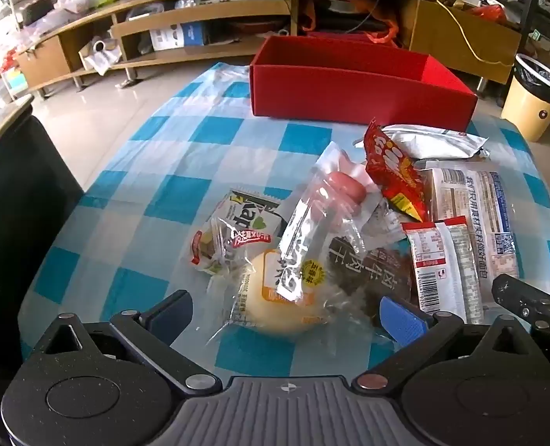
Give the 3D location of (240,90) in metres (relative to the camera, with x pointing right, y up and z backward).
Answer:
(-0.045, 0.169, -0.344)

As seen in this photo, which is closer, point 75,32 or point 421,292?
point 421,292

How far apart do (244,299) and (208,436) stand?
9.3 cm

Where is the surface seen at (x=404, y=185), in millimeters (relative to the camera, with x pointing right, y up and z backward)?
(92, 27, -193)

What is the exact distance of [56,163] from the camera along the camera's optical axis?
227 millimetres

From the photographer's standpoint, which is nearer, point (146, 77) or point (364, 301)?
point (364, 301)

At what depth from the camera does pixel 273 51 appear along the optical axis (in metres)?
0.387

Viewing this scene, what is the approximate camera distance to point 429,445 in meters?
0.036

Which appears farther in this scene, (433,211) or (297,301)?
(433,211)

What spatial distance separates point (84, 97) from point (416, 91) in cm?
146.2

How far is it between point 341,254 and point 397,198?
3.07 inches

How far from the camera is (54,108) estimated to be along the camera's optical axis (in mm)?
1116

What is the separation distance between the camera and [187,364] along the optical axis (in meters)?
0.067

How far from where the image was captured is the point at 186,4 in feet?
2.485

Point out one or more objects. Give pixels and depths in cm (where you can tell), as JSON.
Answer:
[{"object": "dark chair", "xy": [20, 207]}, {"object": "blue-checked tablecloth", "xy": [141, 184], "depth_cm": 24.6}, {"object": "empty red box", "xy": [351, 90], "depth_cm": 26.4}]

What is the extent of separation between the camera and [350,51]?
0.380m

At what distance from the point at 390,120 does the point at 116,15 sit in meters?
1.159

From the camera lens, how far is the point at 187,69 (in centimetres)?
108.7
